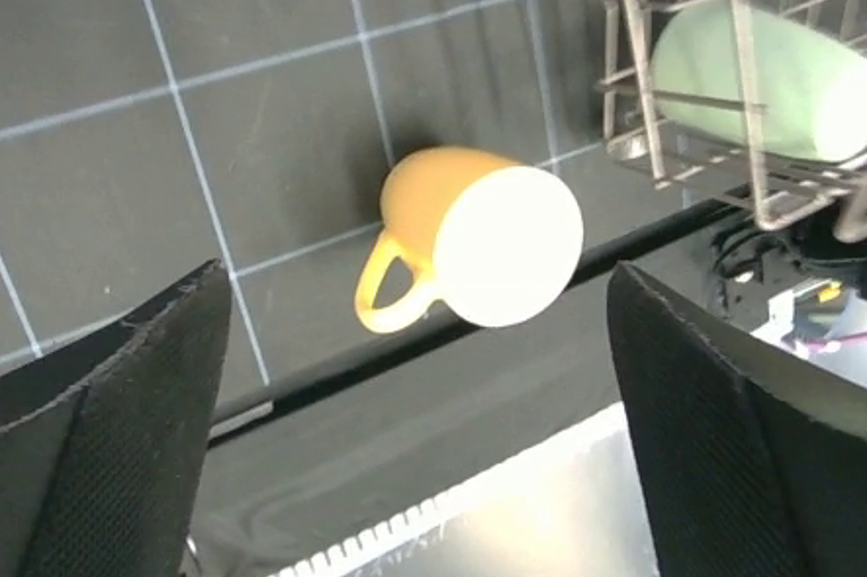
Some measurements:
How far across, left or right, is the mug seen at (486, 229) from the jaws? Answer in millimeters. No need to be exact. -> right: 29
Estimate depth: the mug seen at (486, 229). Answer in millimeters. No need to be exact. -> 367
